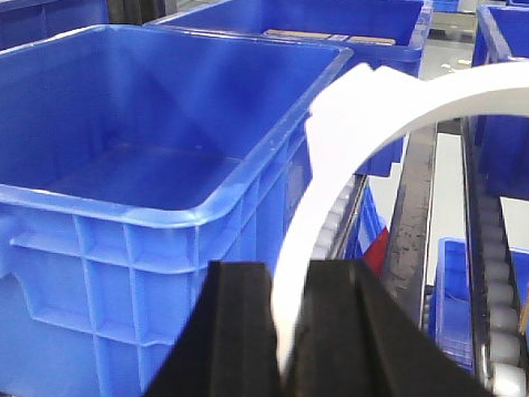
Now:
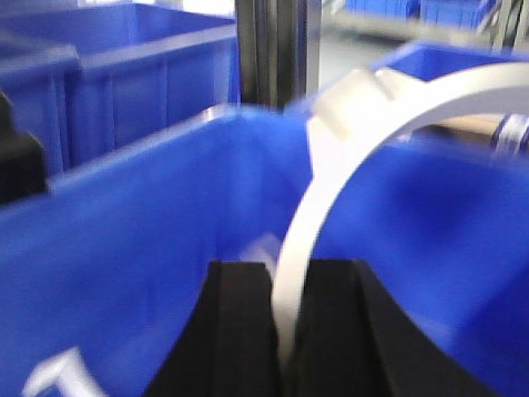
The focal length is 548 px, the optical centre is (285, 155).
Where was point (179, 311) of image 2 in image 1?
[77, 171]
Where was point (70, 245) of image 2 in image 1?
out of view
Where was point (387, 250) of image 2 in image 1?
[227, 115]
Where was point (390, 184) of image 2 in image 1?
[223, 66]
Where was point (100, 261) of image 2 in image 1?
[14, 118]
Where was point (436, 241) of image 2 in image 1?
[257, 101]
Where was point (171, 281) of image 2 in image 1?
[69, 148]
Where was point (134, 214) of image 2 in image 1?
[36, 89]
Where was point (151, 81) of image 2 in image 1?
[32, 22]
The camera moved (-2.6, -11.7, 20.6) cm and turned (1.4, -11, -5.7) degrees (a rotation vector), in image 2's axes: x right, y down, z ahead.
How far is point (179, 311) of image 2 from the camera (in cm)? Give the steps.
In image 1: (77, 171)
Lens distortion: small
With the camera's turn undone = (77, 171) rotated by (-1.4, 11, 5.7) degrees = (189, 169)
Parallax in y = 169 - 311 = -142 px
Pixels from centre = 169 - 155 = 14 px
Depth = (focal length * move down - pixels from centre * move ahead) / parallax = (548 * (-11.7) - 14 * 20.6) / (-142) = (-6411.6 - 288.4) / (-142) = -6700 / (-142) = 47.2 cm
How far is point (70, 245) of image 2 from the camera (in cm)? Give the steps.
In image 1: out of view, so can't triangulate
Depth ≈ 35.4 cm
